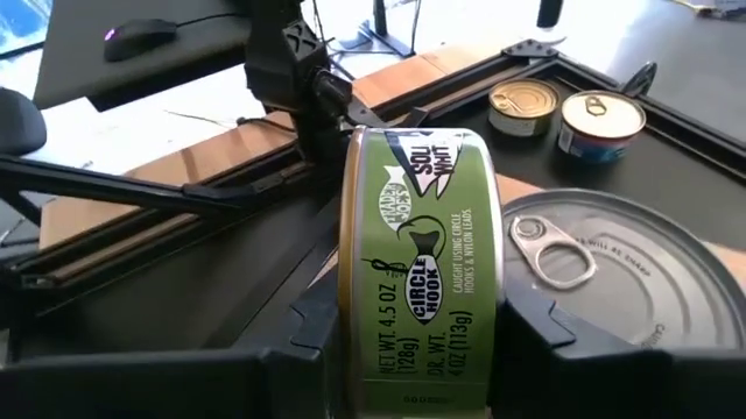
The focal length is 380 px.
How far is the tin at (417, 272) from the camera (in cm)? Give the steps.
Real span ≈ 3.4 cm
Endpoints: (339, 272), (501, 274)
Span in the image = sqrt((501 - 339)^2 + (274 - 272)^2) = 162 px
Distance = focal length * real span / span in the image = 380 * 3.4 / 162 = 8.0 cm
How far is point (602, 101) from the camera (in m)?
0.453
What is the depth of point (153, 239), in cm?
42.0
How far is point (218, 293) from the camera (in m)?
0.380
